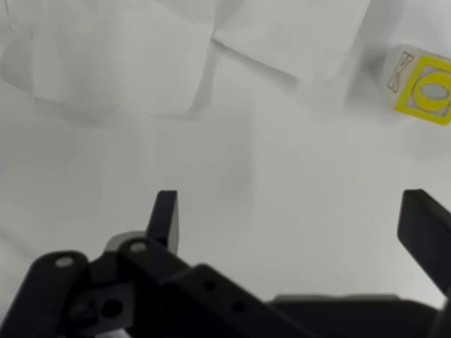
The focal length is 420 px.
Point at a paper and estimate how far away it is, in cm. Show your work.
Location: (116, 9)
Edges: (13, 28), (357, 28)
Size in the image = 357 - 13 = 344 px
Actual size: about 19.1 cm
Distance from the camera = focal length * actual size / size in the image = 420 * 19.1 / 344 = 23.3 cm
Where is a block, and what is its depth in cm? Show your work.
Location: (426, 79)
Edges: (414, 116), (435, 54)
Size in the image = sqrt((435 - 414)^2 + (116 - 54)^2) = 65 px
Actual size: about 3.2 cm
Distance from the camera = focal length * actual size / size in the image = 420 * 3.2 / 65 = 20.7 cm
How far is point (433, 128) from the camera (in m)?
0.246
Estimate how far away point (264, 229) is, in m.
0.286
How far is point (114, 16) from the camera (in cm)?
23.1
